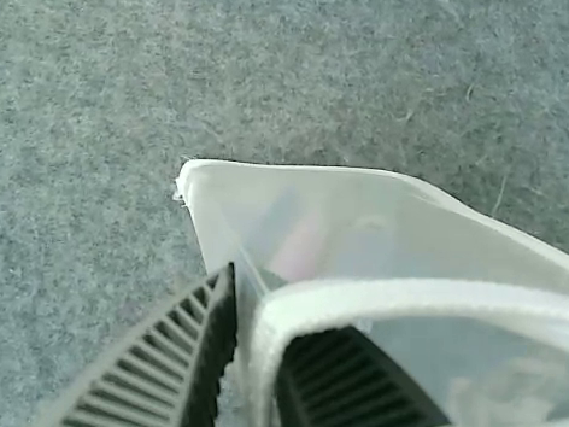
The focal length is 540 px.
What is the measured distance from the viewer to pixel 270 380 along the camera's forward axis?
0.360 ft

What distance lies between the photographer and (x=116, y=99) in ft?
1.033

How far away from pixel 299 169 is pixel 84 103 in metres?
0.127

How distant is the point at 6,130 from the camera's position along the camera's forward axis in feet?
1.003

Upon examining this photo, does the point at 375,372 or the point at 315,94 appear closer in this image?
the point at 375,372

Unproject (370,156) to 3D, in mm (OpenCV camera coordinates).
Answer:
(51, -34, 320)

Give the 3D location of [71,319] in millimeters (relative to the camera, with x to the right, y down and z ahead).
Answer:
(-111, 55, 287)

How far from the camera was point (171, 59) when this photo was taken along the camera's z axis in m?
0.323

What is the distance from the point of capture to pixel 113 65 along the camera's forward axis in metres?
0.319

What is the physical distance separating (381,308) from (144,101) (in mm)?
242

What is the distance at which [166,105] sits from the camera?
31.6 centimetres

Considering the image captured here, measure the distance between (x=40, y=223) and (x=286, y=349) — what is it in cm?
23.2

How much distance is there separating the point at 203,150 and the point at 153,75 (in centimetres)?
5.3

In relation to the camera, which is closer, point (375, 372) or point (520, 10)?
point (375, 372)

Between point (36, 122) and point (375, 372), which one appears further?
point (36, 122)

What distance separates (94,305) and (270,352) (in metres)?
0.208

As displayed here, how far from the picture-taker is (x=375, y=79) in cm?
33.1

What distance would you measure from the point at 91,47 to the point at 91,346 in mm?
169

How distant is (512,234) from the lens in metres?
0.307

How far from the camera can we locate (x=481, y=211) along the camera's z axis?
0.318 m

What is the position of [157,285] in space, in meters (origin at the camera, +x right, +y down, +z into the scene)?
(-0.068, 0.039, 0.292)
